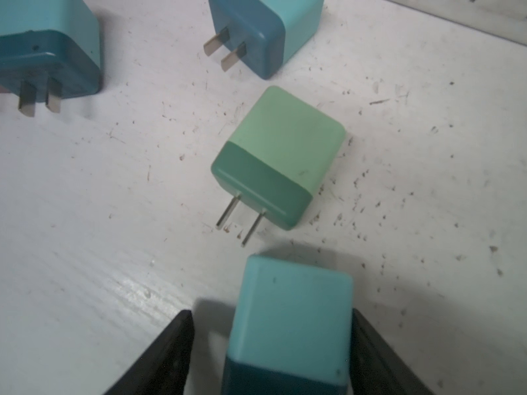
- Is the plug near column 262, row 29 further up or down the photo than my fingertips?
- up
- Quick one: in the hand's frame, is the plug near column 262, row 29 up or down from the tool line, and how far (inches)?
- 4 inches up
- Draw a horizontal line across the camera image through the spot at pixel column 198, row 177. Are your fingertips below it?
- yes
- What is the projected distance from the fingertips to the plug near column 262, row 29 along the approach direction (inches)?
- ~2 inches
